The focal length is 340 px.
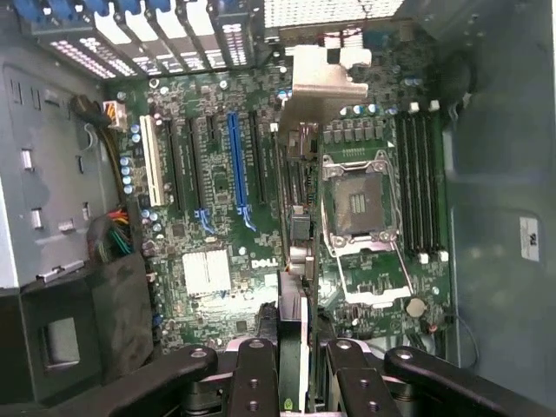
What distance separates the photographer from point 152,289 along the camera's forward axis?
34.6 centimetres

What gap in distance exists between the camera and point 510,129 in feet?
0.794

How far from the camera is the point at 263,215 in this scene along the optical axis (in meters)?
0.342

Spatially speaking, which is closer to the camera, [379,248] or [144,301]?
[144,301]

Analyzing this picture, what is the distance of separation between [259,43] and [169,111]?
106mm

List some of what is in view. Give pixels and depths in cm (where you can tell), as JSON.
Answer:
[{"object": "green motherboard", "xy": [208, 199], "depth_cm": 33.9}, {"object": "gpu", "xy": [300, 251]}, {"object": "empty processor socket", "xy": [356, 204], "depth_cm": 34.4}]

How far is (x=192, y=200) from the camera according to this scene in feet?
1.112

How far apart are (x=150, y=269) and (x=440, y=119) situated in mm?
325

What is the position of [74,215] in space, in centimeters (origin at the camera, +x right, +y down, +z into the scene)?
(-15.6, 0.3, 26.2)

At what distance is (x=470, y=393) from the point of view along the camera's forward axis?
0.082 metres

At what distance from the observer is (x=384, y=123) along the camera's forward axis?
33.9cm

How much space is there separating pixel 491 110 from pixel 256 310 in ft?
0.897

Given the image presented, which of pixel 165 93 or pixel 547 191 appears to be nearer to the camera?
pixel 547 191

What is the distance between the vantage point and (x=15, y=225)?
20.1cm

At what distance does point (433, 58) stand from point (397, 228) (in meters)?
0.172

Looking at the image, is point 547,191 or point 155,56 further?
point 155,56

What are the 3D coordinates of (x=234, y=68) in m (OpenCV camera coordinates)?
(-0.040, -0.138, 0.325)

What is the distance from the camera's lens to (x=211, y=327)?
351 mm
